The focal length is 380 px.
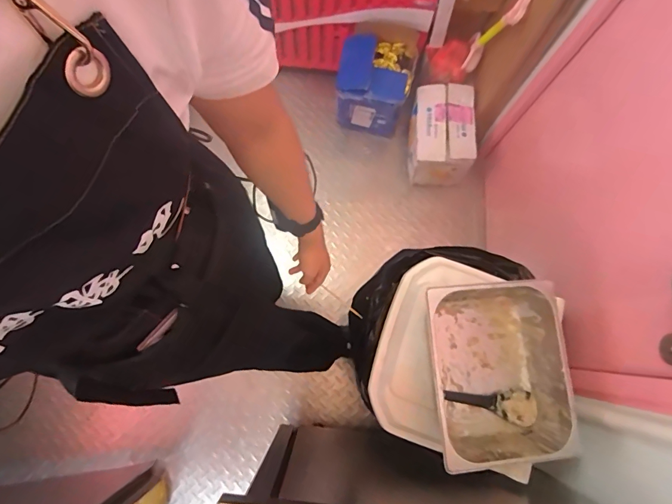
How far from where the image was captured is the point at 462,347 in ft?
2.648

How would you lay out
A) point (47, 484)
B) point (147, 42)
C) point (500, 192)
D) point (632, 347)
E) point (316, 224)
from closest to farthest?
1. point (147, 42)
2. point (316, 224)
3. point (632, 347)
4. point (47, 484)
5. point (500, 192)

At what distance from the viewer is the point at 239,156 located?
0.452 metres

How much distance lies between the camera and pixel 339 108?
1525mm

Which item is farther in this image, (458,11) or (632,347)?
(458,11)

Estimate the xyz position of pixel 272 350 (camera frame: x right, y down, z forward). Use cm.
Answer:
(-16.5, 25.5, 99.4)

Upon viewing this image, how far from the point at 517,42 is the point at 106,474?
5.927 feet

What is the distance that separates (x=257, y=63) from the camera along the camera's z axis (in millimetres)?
291

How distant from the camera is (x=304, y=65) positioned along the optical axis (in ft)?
5.105

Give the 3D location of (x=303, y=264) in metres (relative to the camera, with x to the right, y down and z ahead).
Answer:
(-0.055, 0.021, 0.652)

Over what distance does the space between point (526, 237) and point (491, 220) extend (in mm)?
156

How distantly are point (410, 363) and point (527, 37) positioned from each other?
103.0 cm

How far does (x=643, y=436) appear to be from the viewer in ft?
2.097

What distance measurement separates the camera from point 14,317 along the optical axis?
259 mm

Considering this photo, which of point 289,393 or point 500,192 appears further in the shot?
point 500,192

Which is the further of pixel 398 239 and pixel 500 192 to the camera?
pixel 500 192

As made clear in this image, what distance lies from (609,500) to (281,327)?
0.757 m

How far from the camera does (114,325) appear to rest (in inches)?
15.76

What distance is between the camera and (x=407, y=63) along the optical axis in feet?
4.544

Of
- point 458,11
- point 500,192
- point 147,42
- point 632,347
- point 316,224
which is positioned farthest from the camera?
point 500,192

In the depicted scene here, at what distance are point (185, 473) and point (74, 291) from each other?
1.231 meters

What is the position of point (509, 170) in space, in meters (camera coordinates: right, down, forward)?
(0.708, -0.332, 1.558)

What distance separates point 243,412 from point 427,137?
113.3cm
